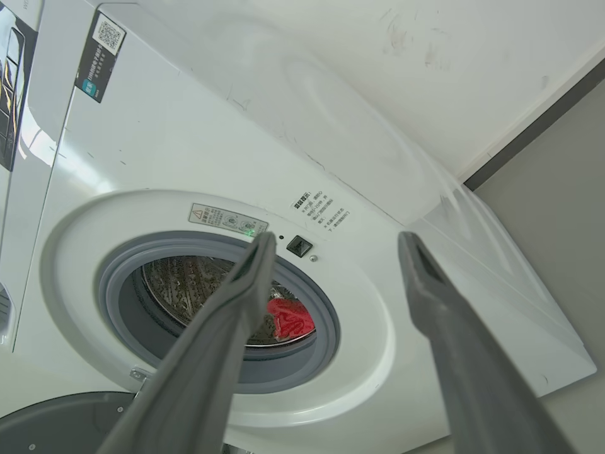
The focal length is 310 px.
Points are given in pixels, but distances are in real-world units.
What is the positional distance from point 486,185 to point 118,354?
3.141ft

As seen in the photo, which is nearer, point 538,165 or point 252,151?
point 252,151

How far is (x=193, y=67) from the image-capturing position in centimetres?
25.4

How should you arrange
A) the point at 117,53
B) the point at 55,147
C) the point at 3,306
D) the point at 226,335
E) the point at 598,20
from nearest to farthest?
the point at 226,335
the point at 117,53
the point at 55,147
the point at 3,306
the point at 598,20

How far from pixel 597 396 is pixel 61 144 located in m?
0.73

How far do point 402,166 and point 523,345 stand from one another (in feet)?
0.98

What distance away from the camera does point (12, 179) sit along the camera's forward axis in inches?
13.24

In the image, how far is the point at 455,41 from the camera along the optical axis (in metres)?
0.68

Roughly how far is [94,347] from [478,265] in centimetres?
59.7

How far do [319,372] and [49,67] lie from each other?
48.5 centimetres

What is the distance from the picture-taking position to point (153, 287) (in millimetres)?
559

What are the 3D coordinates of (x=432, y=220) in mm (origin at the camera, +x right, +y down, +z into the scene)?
(161, -9, 374)

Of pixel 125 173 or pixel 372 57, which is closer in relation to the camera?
pixel 125 173

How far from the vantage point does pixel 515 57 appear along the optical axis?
2.219 feet

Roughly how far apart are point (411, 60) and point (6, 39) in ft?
2.39

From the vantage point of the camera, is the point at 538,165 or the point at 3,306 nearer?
the point at 3,306

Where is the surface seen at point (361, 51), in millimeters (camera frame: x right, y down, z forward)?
(141, -423, 729)

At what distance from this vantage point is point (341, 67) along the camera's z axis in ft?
2.48

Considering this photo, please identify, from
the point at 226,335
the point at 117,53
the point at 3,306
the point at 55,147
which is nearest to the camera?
the point at 226,335

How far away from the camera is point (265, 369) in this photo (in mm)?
564

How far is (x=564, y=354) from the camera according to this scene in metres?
0.38

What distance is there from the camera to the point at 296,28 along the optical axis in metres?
0.72

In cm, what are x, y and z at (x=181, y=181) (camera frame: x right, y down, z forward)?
(-11.2, -4.3, 30.2)
